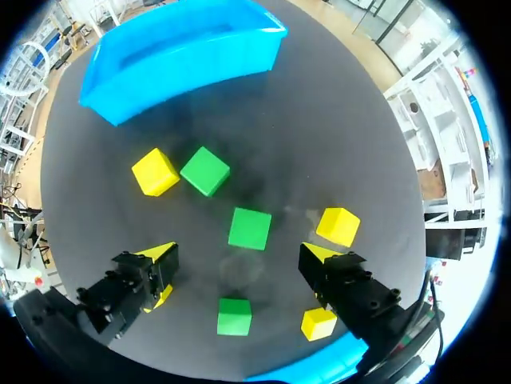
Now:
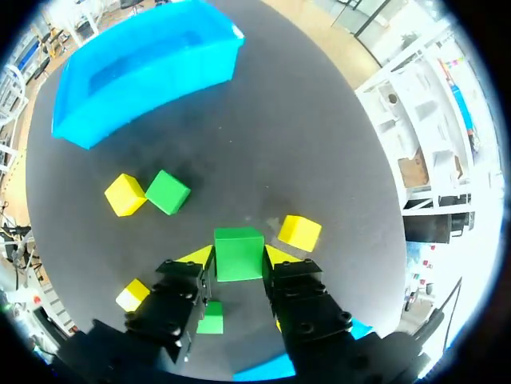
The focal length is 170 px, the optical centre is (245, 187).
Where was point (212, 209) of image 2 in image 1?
[250, 195]
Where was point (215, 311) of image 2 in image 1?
[243, 310]
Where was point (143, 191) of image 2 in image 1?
[176, 169]
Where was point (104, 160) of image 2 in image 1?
[132, 138]
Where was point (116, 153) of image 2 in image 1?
[146, 131]
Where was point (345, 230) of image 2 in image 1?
[376, 229]
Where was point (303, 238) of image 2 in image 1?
[342, 231]
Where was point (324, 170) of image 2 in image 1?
[360, 166]
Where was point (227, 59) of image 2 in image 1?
[271, 49]
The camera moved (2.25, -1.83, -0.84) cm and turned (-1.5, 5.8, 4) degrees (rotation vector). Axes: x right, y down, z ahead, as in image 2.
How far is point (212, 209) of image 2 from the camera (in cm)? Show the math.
Match in image 1: (250, 195)
Lens distortion: small
With the camera's turn undone = (250, 195) rotated by (1.5, -5.8, -4) degrees = (233, 191)
Parallax in x = 233 − 212 = 21 px
Pixels from centre = 233 − 245 = -12 px
Depth = (focal length × move right − pixels from centre × move ahead) ÷ parallax = (170 × 2.25 − (-12) × (-0.84)) ÷ 21 = (382.5 − 10.08) ÷ 21 = 372.42 ÷ 21 = 17.7 cm
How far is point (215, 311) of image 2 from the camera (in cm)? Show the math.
Match in image 1: (243, 310)
Lens distortion: too large to triangulate
Estimated depth ≈ 13.8 cm
